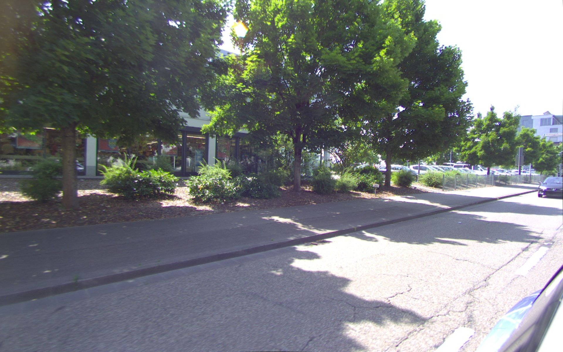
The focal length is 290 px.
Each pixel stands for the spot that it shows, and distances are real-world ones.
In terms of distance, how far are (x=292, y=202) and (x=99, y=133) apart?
7.27 meters

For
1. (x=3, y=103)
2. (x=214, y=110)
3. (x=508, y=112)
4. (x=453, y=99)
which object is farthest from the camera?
(x=508, y=112)

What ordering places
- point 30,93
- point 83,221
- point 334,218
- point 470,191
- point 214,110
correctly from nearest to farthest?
point 30,93 < point 83,221 < point 334,218 < point 214,110 < point 470,191

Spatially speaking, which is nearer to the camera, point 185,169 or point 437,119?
point 437,119

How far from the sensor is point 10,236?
5146 millimetres

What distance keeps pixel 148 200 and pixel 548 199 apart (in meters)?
21.5

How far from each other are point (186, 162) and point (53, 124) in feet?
42.0

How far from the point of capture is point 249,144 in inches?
418

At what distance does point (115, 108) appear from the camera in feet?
25.0

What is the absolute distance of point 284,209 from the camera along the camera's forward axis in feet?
30.7

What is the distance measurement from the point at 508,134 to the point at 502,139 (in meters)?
0.87

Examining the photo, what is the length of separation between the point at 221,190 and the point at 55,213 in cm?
449

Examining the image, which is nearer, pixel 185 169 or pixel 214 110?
pixel 214 110

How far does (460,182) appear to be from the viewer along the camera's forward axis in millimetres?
21543

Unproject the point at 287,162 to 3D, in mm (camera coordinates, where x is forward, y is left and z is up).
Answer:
(16624, -551, 570)

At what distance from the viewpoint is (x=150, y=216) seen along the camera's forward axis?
7436 mm

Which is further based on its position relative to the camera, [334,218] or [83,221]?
[334,218]

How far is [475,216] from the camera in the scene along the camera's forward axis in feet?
33.3

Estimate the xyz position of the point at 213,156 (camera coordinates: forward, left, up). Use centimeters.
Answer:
(1823, 399, 95)

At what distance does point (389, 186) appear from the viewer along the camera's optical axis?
57.9 ft

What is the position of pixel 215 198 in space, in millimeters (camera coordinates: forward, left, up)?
(9983, 2130, -864)

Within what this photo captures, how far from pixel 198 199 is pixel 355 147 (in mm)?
10478

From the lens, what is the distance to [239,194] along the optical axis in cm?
1087
